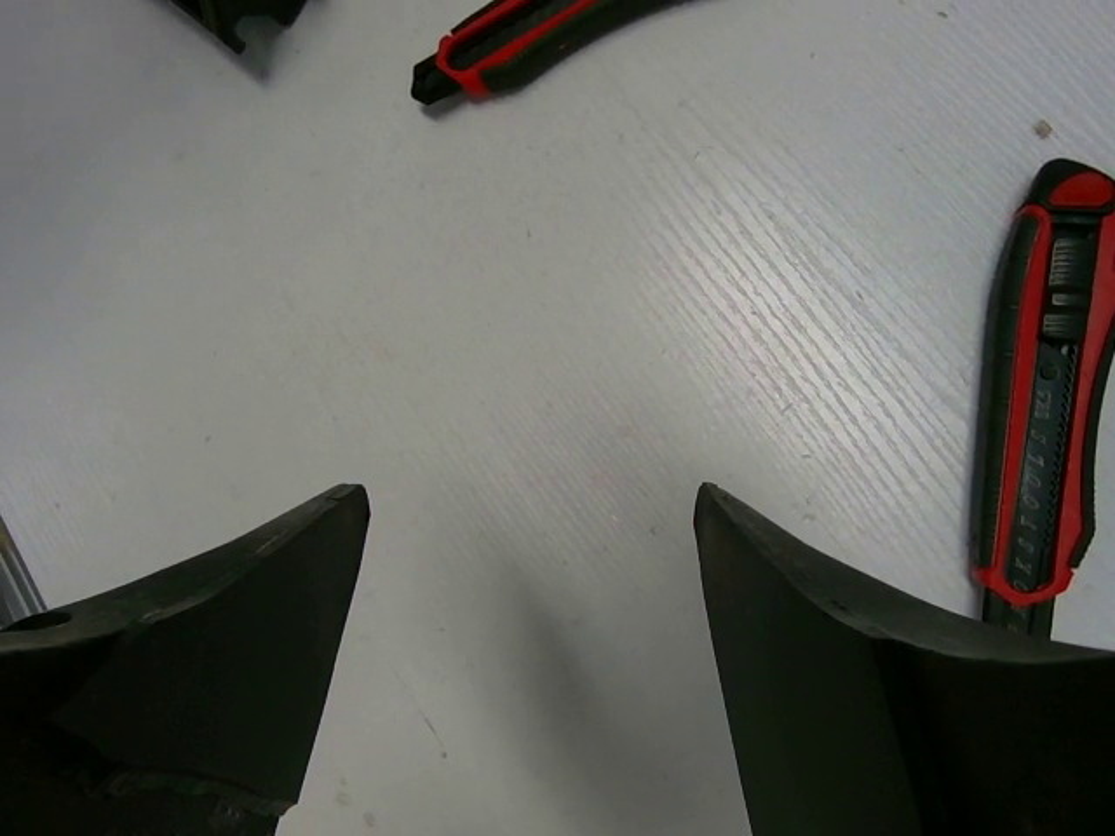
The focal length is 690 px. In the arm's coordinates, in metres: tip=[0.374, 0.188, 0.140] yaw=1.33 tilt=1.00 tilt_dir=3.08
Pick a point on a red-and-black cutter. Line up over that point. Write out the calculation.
Red-and-black cutter: pixel (1051, 314)
Spot straight below the gripper: (627, 496)
Gap right in the picture ≈ 0.141 m
Gap up in the picture ≈ 0.060 m
Picture right, in the arm's axes = (cos(yaw), sin(yaw)) = (cos(1.33), sin(1.33)) = (0.238, 0.971)
Picture up, in the arm's axes = (-sin(yaw), cos(yaw)) = (-0.971, 0.238)
Move = gap right * picture right + gap up * picture up = 0.141 * (0.238, 0.971) + 0.060 * (-0.971, 0.238) = (-0.025, 0.151) m
Target = tip + move = (0.374, 0.188) + (-0.025, 0.151) = (0.349, 0.339) m
Length of the move = sqrt((-0.025)^2 + 0.151^2) = 0.153 m
Lined up already (within 0.02 m)? 0.153 >= 0.02, so no
